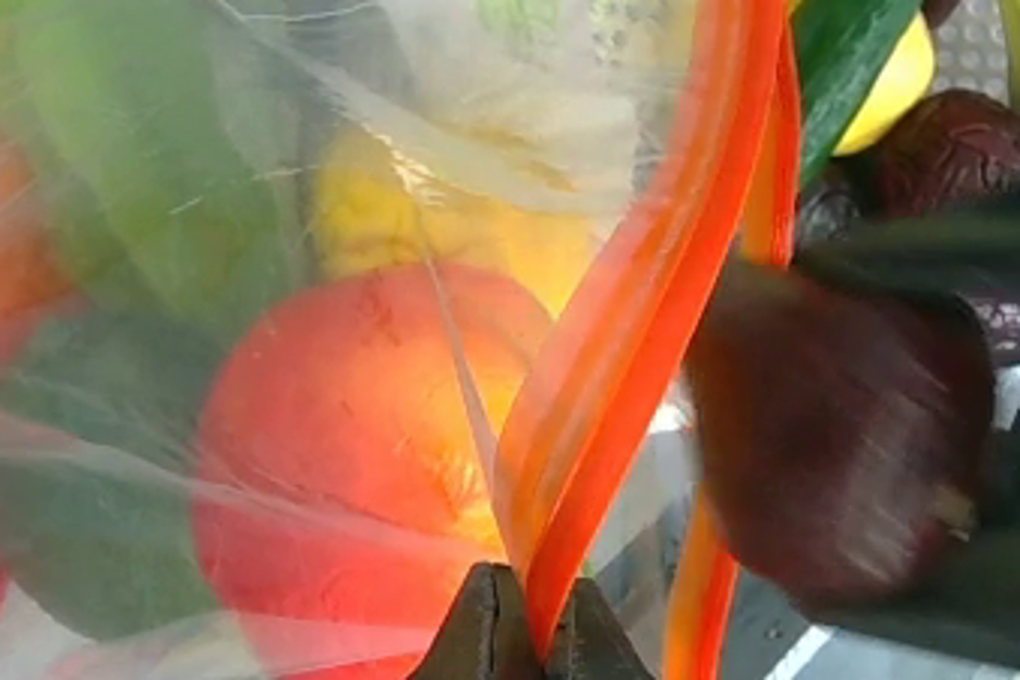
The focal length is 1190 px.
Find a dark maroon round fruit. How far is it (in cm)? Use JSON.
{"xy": [843, 410], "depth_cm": 16.6}
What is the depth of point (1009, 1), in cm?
42.8
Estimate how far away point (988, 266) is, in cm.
16.1
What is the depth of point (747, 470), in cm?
17.4
